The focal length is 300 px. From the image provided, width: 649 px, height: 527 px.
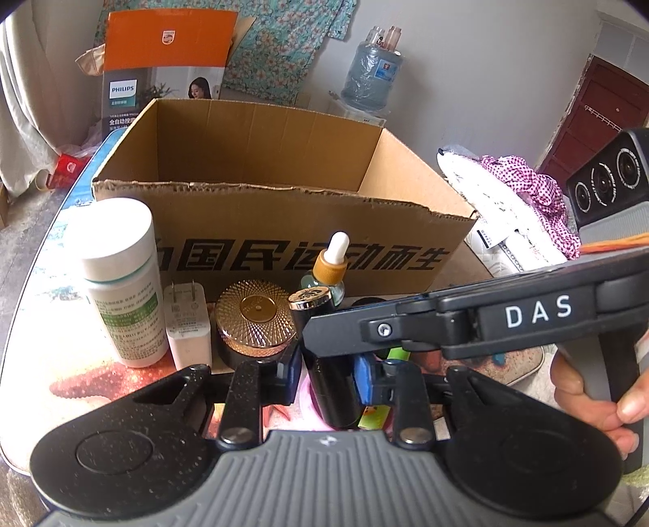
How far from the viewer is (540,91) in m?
1.745

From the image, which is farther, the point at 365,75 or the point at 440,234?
the point at 365,75

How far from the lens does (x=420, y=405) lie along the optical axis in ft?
0.239

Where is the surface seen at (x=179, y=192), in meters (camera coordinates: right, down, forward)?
(-0.087, -0.050, 0.159)

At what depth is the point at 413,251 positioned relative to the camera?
267 mm

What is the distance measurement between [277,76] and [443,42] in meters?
1.086

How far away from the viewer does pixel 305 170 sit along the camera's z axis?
1.346 feet

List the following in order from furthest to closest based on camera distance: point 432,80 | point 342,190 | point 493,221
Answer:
point 432,80 → point 493,221 → point 342,190

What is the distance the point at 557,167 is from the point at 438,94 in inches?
62.92

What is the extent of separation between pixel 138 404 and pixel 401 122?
211.0cm

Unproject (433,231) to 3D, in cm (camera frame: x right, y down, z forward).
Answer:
(9.4, -4.0, 25.3)

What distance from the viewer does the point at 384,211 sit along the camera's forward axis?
0.220 metres

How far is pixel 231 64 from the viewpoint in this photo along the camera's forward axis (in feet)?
4.190

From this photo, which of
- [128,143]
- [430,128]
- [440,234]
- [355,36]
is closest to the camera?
[128,143]

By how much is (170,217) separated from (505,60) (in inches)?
99.25

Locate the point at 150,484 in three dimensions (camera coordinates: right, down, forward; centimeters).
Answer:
(-3.1, 3.7, 3.7)

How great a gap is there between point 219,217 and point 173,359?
0.100 meters

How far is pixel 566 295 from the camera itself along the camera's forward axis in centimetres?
6.2

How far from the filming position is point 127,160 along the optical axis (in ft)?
0.649

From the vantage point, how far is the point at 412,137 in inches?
74.62

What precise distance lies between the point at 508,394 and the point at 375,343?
2.31 inches

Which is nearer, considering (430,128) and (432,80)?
(432,80)

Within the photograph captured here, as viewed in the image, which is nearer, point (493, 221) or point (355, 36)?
point (493, 221)
